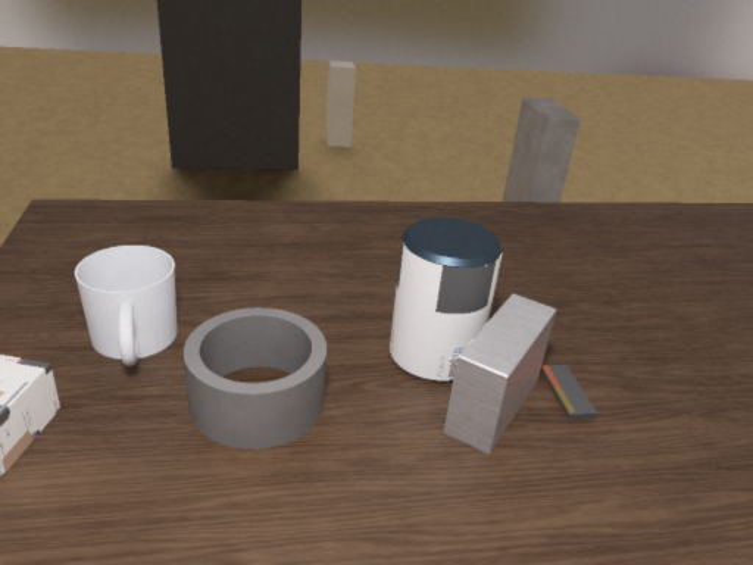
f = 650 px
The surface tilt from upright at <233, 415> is 0 deg.
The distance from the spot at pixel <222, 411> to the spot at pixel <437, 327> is 0.162 m.
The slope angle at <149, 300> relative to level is 88 deg.
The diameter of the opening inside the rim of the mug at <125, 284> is 0.068 m.
